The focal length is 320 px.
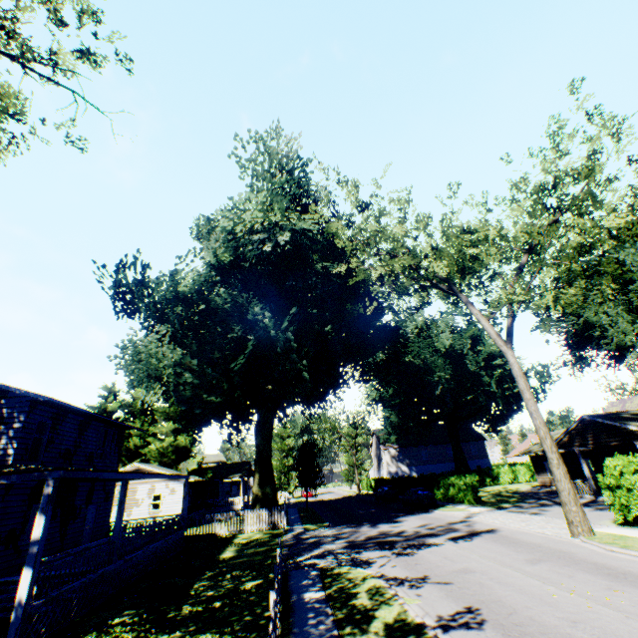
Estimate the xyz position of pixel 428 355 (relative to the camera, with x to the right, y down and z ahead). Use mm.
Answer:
(15420, 5140, 45062)

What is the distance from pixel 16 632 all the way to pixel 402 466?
59.5 metres

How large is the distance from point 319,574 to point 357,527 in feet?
37.7

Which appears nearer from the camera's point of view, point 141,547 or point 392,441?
point 141,547

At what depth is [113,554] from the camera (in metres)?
13.0

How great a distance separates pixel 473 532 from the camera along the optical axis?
17203 mm

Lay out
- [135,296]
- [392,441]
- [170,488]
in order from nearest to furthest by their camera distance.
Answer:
[135,296]
[170,488]
[392,441]

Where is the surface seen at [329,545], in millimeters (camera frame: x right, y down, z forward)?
(575, 12453, 17516)

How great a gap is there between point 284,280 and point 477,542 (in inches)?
732

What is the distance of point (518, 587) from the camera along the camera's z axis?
9.51 meters

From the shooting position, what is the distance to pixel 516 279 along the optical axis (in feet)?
64.3

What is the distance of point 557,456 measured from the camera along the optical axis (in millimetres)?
15312

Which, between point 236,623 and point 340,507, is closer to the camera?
point 236,623

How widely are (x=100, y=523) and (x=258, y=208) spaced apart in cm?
2308

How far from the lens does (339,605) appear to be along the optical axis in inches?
366

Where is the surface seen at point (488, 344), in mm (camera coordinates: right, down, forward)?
(24842, 3715, 46625)

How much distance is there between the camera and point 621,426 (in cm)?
2166

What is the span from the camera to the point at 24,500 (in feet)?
48.4

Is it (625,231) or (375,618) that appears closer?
(375,618)

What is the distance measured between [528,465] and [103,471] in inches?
2097

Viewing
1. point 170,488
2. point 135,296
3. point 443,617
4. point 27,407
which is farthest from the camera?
point 170,488

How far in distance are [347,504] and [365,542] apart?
976 inches

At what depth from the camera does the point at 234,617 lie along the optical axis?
375 inches
